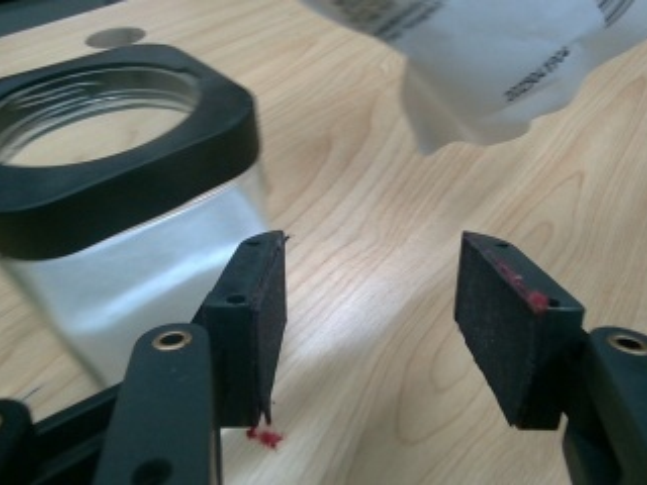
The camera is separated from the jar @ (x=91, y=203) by 9.4 centimetres.
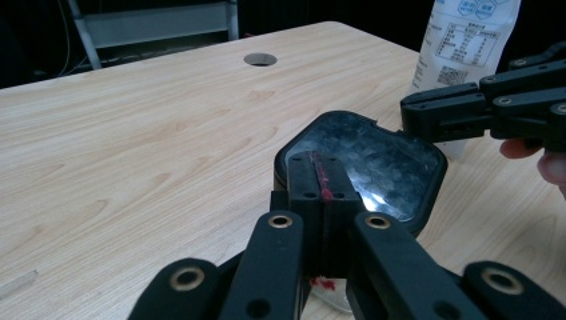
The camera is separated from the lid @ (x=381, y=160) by 14.2 centimetres.
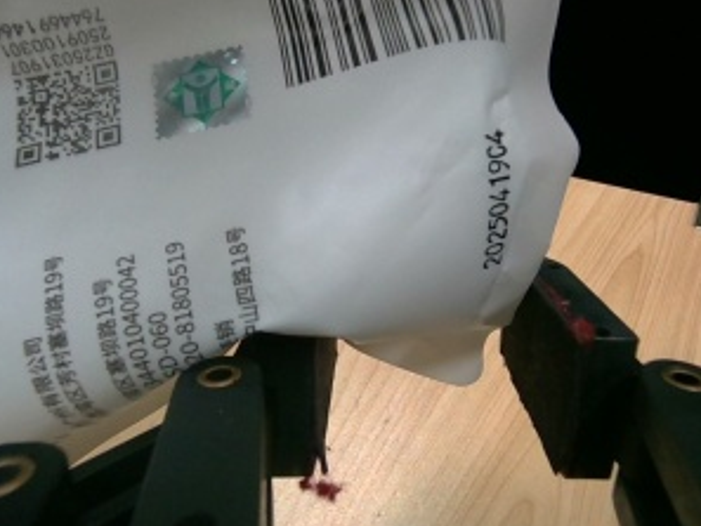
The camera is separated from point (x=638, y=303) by 26.3 centimetres.
